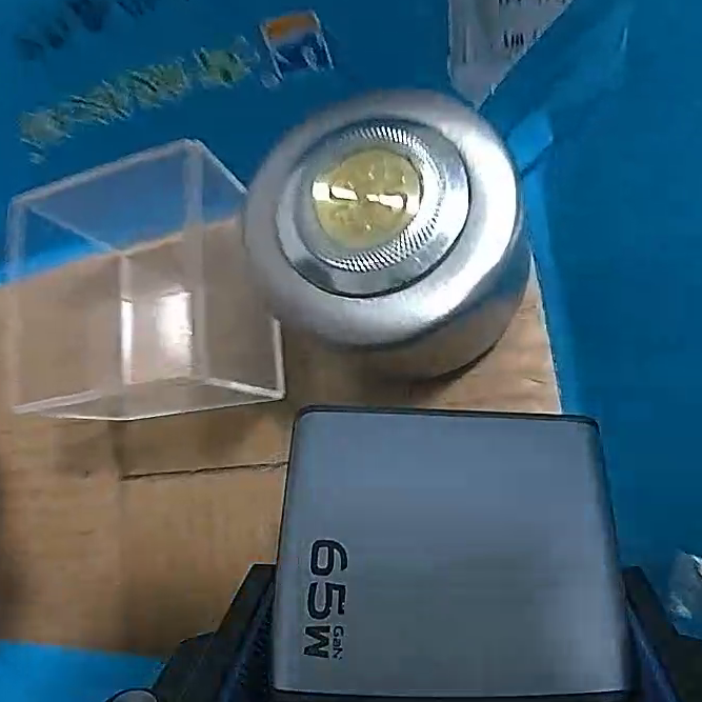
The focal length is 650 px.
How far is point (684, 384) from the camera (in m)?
0.145
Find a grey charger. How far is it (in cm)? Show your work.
Position in the image: (449, 558)
Edges: (277, 570), (620, 577)
Apparent span = √((620 - 277)² + (577 - 570)²) = 343 px
True span ≈ 4.8 cm
Depth = focal length · true span / apparent span = 650 · 4.8 / 343 = 9.1 cm
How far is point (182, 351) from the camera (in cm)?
20.7
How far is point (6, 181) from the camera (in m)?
0.178
